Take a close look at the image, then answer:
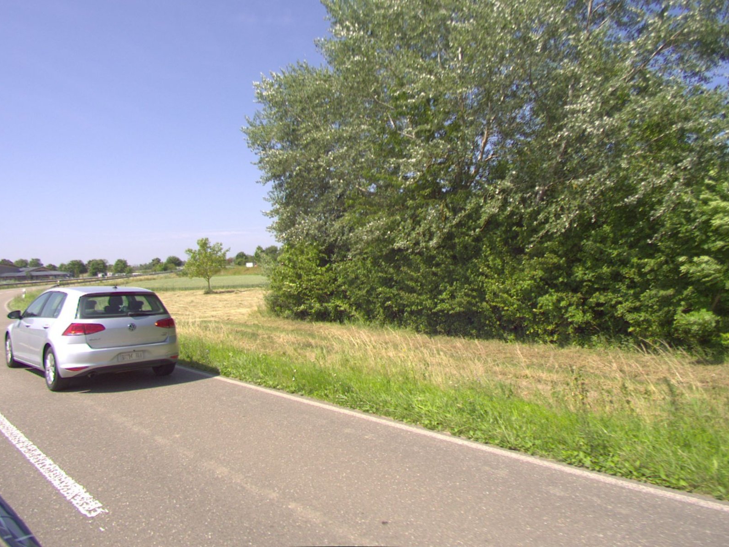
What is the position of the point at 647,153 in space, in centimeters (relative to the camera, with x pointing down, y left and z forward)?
(-292, -708, 1167)

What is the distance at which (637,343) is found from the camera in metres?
11.8

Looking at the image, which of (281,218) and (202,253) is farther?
(202,253)

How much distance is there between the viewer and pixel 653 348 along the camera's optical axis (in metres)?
12.2

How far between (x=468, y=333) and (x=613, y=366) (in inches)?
181

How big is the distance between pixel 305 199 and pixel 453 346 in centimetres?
978

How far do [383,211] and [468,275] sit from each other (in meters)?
3.58

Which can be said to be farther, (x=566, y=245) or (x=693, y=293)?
(x=566, y=245)

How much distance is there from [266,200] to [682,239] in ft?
54.1

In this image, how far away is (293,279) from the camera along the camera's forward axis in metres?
20.5

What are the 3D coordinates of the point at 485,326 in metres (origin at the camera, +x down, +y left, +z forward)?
(1.61, -3.82, 14.53)

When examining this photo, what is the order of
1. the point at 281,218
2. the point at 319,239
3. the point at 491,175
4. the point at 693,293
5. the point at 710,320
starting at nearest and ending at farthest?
1. the point at 710,320
2. the point at 693,293
3. the point at 491,175
4. the point at 319,239
5. the point at 281,218

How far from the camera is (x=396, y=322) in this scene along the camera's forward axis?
55.9 feet

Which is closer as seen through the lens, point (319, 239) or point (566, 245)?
point (566, 245)

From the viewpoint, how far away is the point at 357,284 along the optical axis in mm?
17601

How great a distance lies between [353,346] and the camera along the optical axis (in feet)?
48.0

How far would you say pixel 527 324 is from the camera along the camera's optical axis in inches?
547

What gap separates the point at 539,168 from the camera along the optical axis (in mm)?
14316

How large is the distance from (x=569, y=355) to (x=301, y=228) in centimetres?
1054

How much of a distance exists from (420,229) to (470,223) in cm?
224

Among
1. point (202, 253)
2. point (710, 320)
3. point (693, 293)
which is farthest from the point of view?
point (202, 253)

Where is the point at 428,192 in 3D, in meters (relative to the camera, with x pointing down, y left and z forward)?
(-2.50, -2.00, 14.43)

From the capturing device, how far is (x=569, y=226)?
41.9 feet
